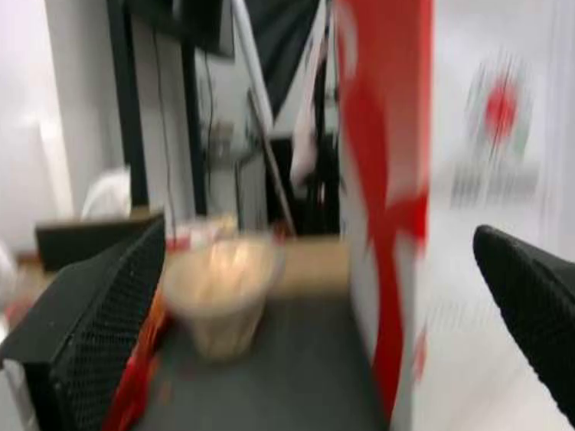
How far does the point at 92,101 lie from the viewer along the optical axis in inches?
36.68

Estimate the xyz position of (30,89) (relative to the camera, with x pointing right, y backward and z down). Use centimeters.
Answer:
(-55.7, -79.5, -20.4)

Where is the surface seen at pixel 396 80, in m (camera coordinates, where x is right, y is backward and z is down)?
(0.069, -0.235, -0.064)

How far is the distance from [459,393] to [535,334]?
0.157 metres

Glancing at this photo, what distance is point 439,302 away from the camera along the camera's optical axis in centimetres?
22.3

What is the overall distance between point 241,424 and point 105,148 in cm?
80.8

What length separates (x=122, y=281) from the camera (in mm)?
91

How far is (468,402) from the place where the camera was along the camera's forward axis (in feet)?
0.763

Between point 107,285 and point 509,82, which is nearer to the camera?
point 107,285

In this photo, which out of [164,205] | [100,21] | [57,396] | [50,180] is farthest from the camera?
[164,205]

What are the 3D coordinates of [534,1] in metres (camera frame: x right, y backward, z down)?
(0.138, -0.206, -0.090)

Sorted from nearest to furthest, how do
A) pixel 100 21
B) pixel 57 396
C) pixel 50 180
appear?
1. pixel 57 396
2. pixel 50 180
3. pixel 100 21

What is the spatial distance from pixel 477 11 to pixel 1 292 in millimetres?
703

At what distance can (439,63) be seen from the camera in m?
0.206

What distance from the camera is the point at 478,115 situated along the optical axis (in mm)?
212

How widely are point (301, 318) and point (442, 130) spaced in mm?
384

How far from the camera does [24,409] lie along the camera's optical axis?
0.204 feet

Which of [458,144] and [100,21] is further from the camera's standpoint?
[100,21]

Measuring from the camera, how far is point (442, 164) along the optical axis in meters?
0.213

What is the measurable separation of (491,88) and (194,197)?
53.98 inches

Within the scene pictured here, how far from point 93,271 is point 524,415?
0.262 metres

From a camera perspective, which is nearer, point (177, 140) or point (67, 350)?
point (67, 350)

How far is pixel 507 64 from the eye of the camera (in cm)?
21.0
